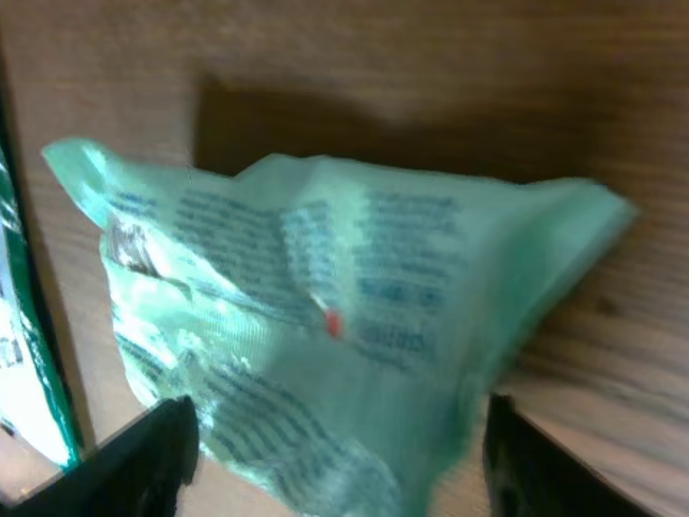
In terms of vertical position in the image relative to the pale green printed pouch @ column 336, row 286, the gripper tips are further down.
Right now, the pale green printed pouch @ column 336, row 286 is 3.1 cm from the gripper tips.
